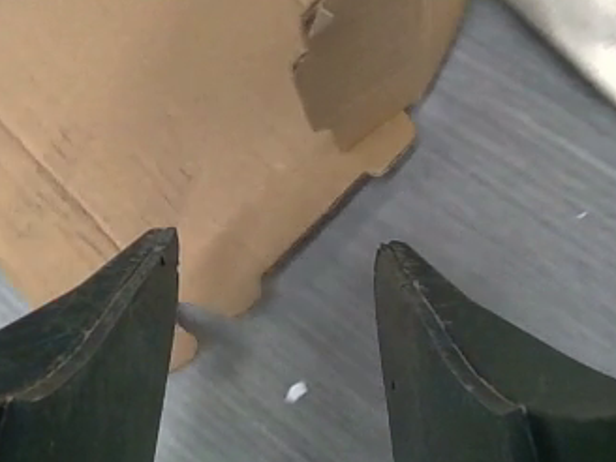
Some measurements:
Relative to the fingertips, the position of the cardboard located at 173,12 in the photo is higher.
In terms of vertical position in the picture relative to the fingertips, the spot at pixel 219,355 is further down.
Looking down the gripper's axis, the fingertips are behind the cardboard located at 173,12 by 79 millimeters.
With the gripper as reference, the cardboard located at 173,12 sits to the left.
